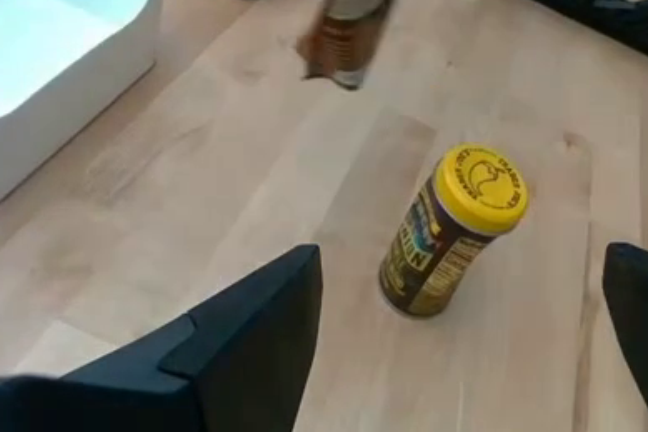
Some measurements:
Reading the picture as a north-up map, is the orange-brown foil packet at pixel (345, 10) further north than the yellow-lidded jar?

Yes.

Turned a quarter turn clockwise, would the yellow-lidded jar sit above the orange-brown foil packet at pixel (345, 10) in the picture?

No.

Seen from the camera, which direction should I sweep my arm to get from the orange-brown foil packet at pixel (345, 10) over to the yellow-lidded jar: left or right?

Right.

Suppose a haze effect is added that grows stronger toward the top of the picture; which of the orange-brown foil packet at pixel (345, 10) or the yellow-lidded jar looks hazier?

The orange-brown foil packet.

